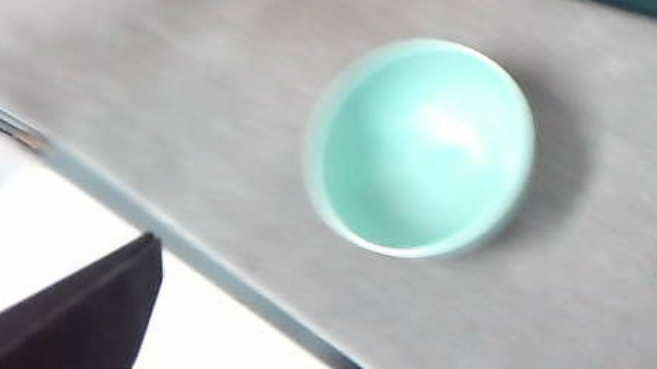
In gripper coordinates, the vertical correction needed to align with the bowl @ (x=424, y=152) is 107 mm down.
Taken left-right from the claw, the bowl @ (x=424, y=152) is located 7 mm to the right.
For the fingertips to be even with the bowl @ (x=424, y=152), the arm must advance 254 mm.
